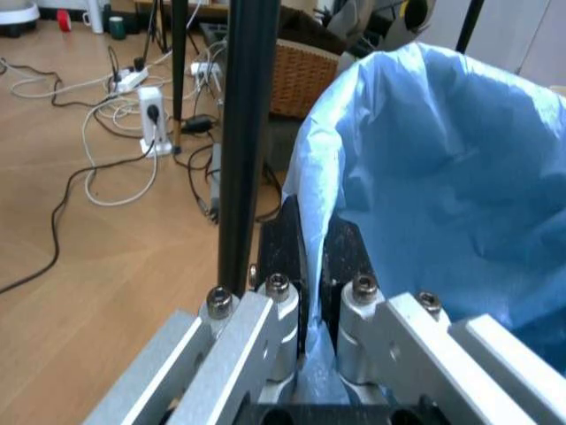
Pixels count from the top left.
3D distance between the spot at [73, 255] and the trash bin @ [442, 177] = 78 centimetres
the spot at [95, 343] camera depth = 54 centimetres
depth reading for the spot at [478, 170] = 17 centimetres
the spot at [451, 86] to the spot at [478, 170] straight line = 5 centimetres
range to the trash bin @ [442, 177] = 17 centimetres
